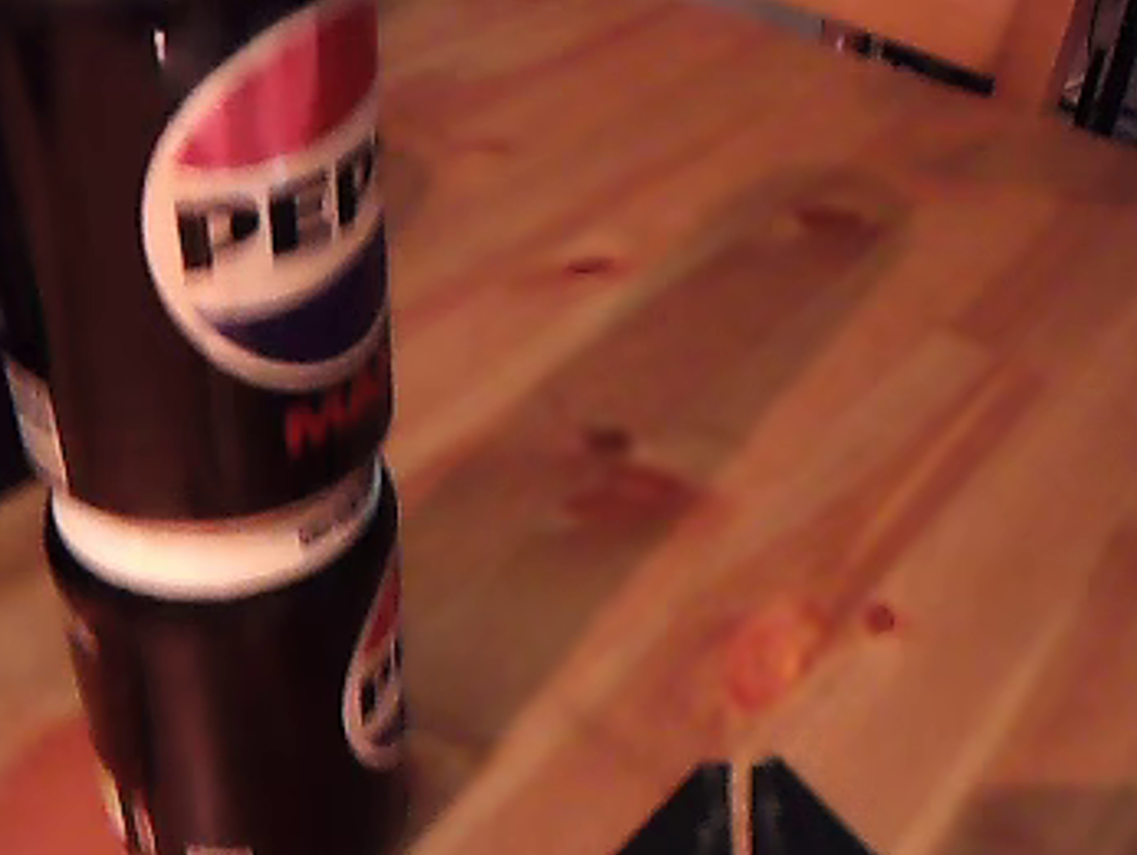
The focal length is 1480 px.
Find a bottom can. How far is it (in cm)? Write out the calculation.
Location: (231, 656)
Edge pixels: (91, 716), (398, 684)
Apparent size = √((398 − 91)² + (716 − 684)²) = 309 px
Physical size ≈ 5.9 cm
Depth = focal length × physical size / apparent size = 1480 × 5.9 / 309 = 28.3 cm
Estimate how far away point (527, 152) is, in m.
0.626
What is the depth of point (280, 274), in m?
0.228
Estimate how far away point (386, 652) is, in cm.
30.3
